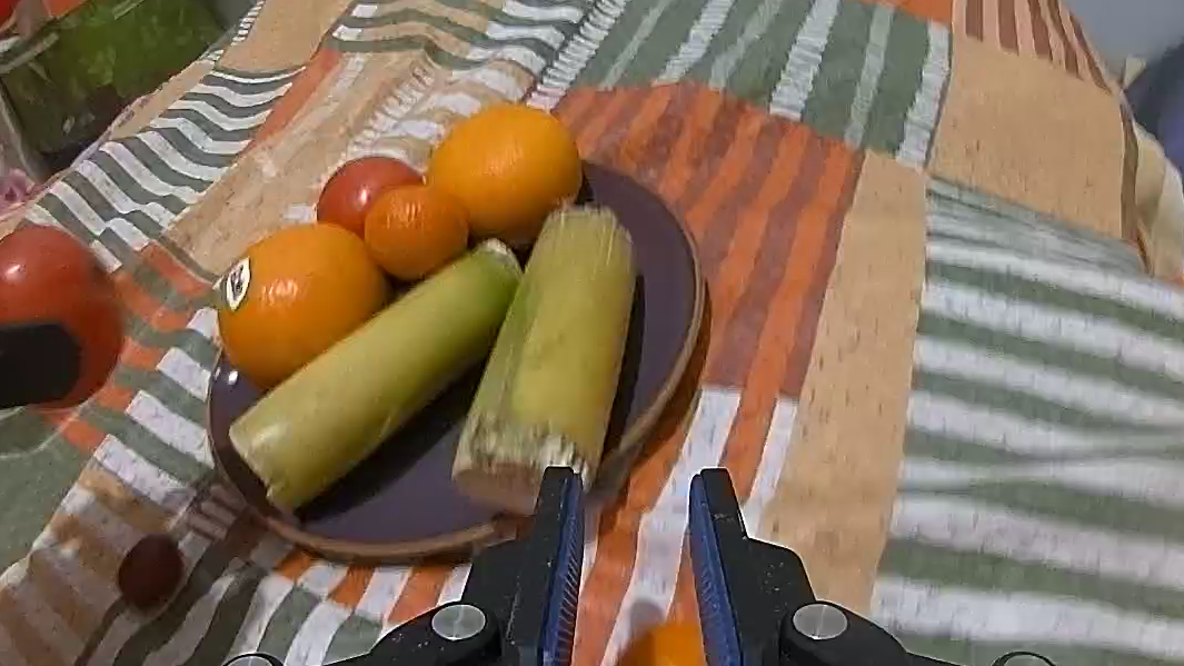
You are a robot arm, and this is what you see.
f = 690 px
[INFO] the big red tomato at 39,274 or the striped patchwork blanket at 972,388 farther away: The striped patchwork blanket
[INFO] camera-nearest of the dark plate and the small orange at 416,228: The dark plate
